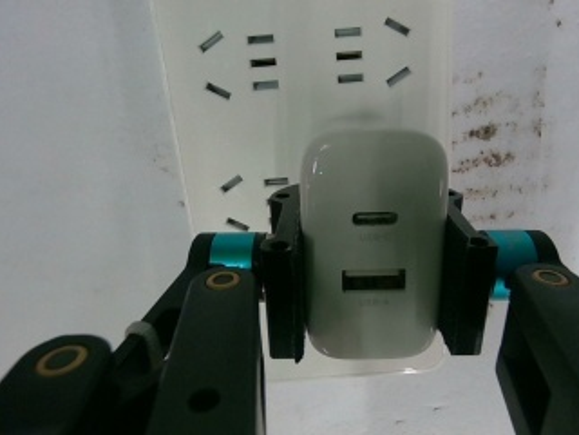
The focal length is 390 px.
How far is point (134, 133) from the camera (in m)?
0.148
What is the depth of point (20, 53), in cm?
13.9
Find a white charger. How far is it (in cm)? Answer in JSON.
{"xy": [373, 176], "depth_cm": 8.4}
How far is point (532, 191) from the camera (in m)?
0.156
